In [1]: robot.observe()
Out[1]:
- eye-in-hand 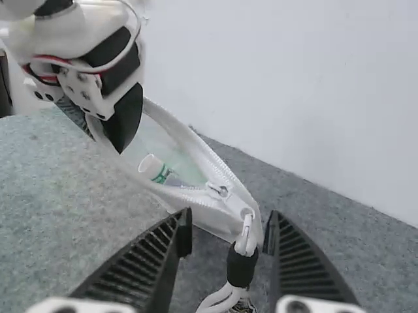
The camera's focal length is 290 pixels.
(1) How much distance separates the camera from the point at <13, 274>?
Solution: Approx. 281 mm.
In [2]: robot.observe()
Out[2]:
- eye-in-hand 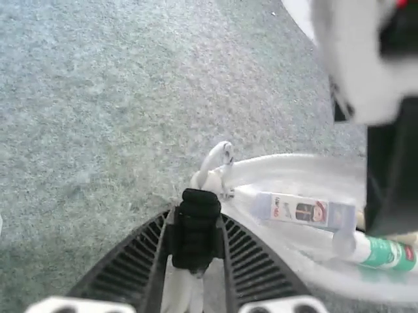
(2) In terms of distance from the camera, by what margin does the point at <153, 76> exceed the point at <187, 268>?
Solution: Approx. 214 mm.
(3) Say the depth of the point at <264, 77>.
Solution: Approx. 427 mm.
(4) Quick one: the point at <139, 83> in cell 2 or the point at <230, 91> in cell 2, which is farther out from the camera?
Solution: The point at <230, 91> in cell 2.
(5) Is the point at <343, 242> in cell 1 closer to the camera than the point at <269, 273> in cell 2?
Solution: No.
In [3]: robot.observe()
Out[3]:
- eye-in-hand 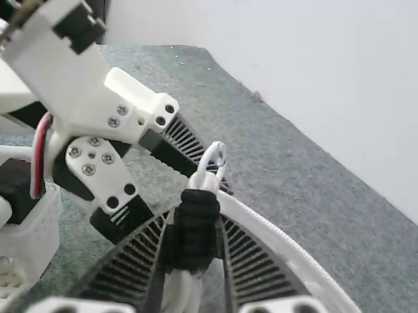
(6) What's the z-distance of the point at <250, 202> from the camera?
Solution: Approx. 437 mm.
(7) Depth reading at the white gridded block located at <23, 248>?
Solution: Approx. 202 mm.
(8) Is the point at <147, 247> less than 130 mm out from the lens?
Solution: Yes.
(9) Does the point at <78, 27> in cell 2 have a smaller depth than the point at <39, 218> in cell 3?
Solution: No.
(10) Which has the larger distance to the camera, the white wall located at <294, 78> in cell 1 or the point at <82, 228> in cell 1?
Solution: The white wall located at <294, 78> in cell 1.
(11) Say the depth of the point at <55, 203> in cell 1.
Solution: Approx. 371 mm.
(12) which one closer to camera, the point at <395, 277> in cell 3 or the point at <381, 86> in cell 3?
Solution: The point at <395, 277> in cell 3.
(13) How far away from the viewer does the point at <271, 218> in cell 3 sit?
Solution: Approx. 428 mm.
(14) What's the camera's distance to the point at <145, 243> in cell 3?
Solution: Approx. 102 mm.
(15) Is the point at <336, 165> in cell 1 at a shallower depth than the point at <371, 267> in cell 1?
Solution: No.
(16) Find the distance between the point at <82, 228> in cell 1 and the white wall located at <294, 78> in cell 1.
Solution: Approx. 360 mm.
